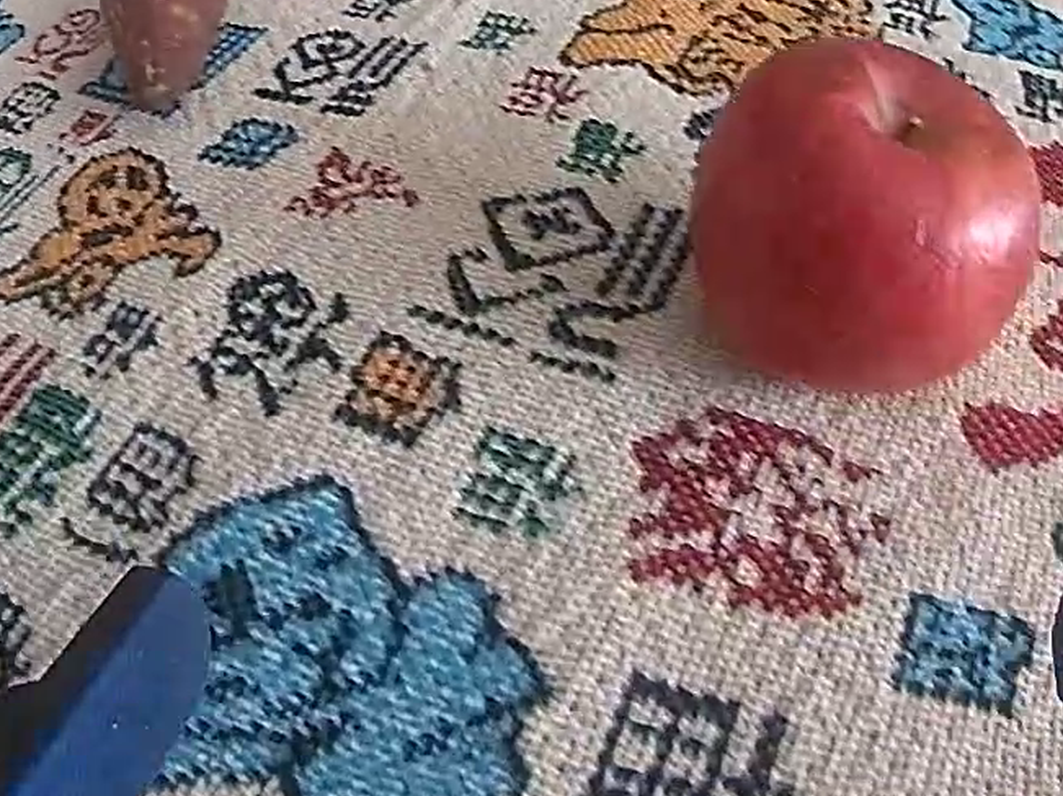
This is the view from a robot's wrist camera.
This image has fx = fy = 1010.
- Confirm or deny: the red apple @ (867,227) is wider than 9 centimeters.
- No.
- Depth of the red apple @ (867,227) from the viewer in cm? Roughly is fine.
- 16 centimeters.
